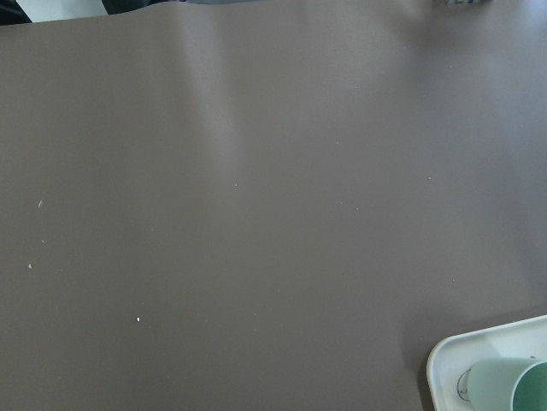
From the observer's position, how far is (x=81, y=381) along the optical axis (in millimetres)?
357

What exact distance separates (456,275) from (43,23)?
0.511 m

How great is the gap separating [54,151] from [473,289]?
0.445 m

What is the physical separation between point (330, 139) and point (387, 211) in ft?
0.317

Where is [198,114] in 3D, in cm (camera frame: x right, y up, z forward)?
(-7.9, 9.8, 41.8)

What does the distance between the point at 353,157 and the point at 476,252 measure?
6.32 inches

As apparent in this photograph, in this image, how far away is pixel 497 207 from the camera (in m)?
0.424

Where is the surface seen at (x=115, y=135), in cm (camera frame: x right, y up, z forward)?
(-16.2, 7.4, 40.6)

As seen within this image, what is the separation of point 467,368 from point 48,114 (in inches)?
19.22

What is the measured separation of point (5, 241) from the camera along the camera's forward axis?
376 millimetres

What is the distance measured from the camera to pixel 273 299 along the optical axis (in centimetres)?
38.5

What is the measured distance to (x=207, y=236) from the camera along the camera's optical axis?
1.288 ft

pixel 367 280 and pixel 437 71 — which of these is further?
pixel 437 71

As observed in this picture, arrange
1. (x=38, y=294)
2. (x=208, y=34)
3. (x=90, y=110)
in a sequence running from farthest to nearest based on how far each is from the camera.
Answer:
(x=208, y=34) > (x=90, y=110) > (x=38, y=294)

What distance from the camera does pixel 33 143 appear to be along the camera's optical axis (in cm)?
39.8

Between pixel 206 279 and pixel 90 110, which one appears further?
pixel 90 110

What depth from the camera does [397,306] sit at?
1.291ft

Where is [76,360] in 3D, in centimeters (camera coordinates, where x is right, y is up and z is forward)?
(-17.9, -13.8, 36.0)

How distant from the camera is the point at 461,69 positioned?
17.95 inches

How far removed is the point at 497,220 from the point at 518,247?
1.39 inches

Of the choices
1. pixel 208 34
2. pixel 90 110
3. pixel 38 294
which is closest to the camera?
pixel 38 294

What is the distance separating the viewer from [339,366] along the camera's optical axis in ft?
1.238

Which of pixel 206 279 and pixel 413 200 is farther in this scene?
pixel 413 200
